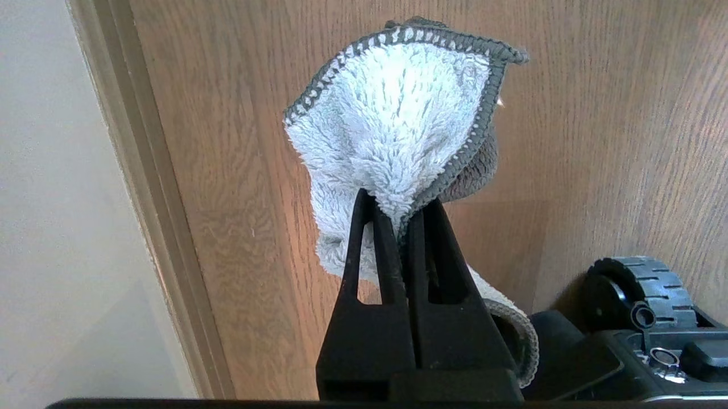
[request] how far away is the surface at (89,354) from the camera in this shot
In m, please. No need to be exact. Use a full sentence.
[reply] The estimated depth of the surface at (89,354) from the camera is 0.36m.
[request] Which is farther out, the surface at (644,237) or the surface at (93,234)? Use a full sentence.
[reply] Checking the surface at (644,237) against the surface at (93,234), the farther from the camera turns out to be the surface at (644,237).
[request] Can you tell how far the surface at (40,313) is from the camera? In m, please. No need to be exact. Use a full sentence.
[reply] The camera depth at the surface at (40,313) is 0.31m.
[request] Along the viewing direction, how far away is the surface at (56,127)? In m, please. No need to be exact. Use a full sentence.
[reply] From the viewpoint of this photo, the surface at (56,127) is 0.32m away.
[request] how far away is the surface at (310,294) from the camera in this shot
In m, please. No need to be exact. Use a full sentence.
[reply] The estimated depth of the surface at (310,294) from the camera is 0.56m.
